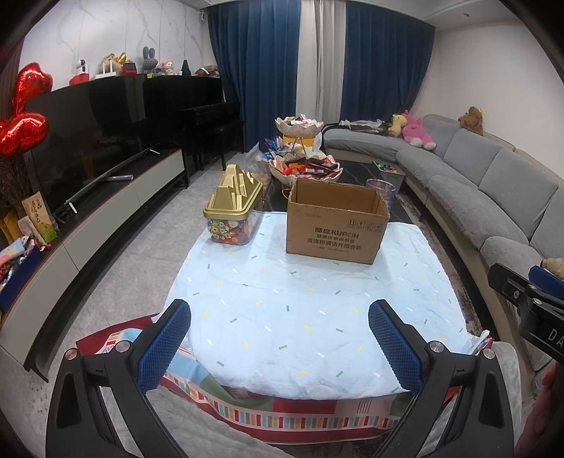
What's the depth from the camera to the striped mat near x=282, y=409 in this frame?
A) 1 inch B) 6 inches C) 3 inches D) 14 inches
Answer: D)
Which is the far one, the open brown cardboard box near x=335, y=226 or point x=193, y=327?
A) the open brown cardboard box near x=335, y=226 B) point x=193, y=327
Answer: A)
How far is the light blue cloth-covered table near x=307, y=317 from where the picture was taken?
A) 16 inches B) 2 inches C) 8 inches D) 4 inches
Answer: A)
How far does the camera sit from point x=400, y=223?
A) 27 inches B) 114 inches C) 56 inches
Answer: A)
